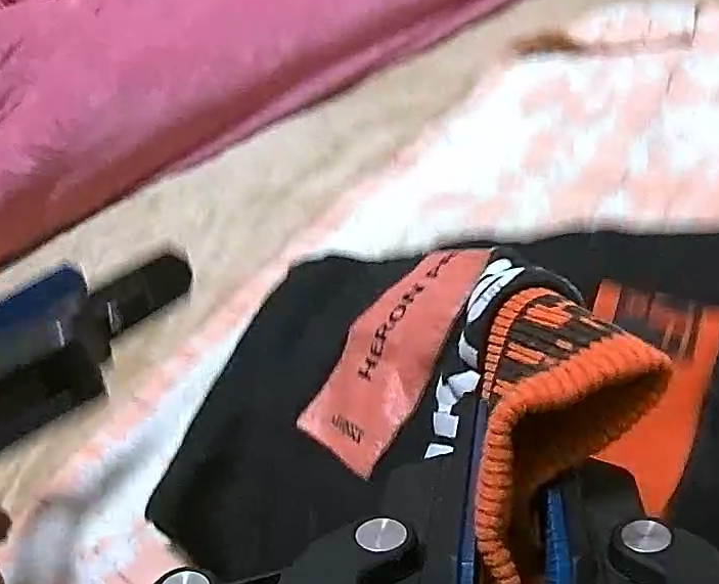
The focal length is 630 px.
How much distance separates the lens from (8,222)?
0.529 meters

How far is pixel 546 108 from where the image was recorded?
41.1cm

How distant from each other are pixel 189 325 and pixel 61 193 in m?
0.270

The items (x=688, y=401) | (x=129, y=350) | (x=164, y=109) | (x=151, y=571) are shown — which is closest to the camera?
(x=688, y=401)

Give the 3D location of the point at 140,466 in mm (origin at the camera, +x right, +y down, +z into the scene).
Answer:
(-110, 84, 287)

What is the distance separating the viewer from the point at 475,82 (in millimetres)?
492

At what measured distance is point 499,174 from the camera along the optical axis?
36.6 cm

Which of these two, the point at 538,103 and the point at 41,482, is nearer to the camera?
the point at 41,482

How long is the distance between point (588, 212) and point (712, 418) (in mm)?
156

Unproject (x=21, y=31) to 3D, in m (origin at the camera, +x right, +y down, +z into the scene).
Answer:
(-0.381, -0.266, 0.571)

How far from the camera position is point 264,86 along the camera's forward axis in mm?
554

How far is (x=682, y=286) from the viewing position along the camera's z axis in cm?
22.6

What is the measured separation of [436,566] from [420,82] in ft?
1.669

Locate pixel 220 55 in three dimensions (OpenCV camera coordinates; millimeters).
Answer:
(-135, -211, 542)

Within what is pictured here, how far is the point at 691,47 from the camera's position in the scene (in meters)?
0.420

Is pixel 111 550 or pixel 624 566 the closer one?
pixel 624 566

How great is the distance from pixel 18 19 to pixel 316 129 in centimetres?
38.9

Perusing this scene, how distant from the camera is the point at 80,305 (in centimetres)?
16.4

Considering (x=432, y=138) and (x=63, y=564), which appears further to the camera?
(x=432, y=138)

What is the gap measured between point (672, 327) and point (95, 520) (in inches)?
10.41

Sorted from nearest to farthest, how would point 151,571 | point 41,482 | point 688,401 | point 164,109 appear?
point 688,401 < point 151,571 < point 41,482 < point 164,109

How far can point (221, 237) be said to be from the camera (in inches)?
16.67

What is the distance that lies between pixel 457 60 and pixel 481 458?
0.524 m
